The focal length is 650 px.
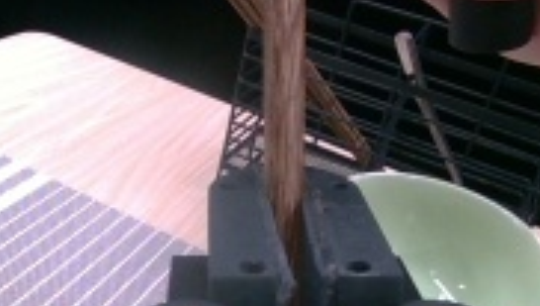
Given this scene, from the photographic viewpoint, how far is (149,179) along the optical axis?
472mm

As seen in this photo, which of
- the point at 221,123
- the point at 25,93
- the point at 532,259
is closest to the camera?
the point at 532,259

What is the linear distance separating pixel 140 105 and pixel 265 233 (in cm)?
50.7

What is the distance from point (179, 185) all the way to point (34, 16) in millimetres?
1144

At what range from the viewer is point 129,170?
1.559ft

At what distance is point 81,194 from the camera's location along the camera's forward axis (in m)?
0.432

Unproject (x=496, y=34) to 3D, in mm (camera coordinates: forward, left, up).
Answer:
(199, -67, 35)

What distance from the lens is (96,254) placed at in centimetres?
38.4

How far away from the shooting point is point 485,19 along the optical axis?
19.7cm

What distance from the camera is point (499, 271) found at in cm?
36.5

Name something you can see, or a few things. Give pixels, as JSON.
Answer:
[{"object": "chopstick", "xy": [280, 4]}]

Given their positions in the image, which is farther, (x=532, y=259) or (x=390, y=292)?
(x=532, y=259)

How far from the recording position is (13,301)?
1.092 feet

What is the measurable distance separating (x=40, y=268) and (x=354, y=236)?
315 mm

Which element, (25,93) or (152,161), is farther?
(25,93)

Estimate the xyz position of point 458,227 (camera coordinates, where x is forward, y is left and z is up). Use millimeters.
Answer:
(383, -108, -43)

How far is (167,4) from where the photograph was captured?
51.40 inches
